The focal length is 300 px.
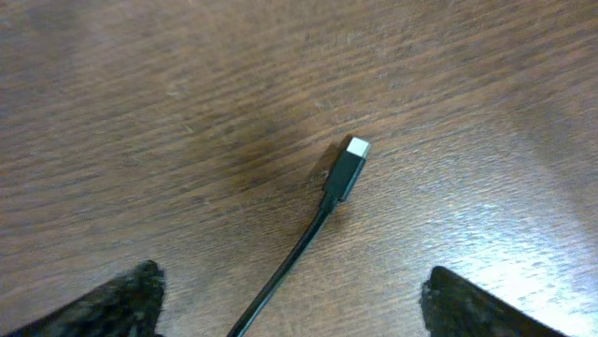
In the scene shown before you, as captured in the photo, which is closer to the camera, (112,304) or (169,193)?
(112,304)

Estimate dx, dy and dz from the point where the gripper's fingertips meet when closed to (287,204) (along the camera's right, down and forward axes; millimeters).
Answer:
(-4, -19, 34)

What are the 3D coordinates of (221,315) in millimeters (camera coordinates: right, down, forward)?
(-32, 64, 131)

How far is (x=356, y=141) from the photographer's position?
0.12 m

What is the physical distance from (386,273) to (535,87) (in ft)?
0.33

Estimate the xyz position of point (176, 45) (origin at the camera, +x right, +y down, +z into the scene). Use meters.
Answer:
(-0.050, -0.051, 0.126)

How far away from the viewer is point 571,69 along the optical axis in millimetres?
126

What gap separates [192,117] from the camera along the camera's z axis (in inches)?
5.01

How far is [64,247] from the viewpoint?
0.427ft

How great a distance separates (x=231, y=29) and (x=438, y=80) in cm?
8.9

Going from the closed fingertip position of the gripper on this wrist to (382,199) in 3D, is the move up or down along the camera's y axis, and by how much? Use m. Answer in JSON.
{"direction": "up", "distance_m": 0.021}

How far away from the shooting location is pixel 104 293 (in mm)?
70

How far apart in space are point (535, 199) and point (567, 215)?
1.5cm

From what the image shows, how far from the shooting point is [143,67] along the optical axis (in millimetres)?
126

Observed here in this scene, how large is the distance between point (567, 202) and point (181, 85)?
0.562ft

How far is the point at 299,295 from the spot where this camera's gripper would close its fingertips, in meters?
0.04

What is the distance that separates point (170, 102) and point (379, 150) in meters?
0.09

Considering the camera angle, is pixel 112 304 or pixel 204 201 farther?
pixel 204 201

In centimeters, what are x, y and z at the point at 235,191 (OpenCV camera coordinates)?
(-2.6, 1.0, 12.9)

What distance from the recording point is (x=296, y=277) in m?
0.13

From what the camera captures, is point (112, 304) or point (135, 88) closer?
point (112, 304)

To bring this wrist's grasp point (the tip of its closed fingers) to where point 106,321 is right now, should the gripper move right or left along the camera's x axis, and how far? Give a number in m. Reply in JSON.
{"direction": "left", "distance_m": 0.043}

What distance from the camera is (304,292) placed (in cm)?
13.1

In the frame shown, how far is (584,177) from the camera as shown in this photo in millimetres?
128
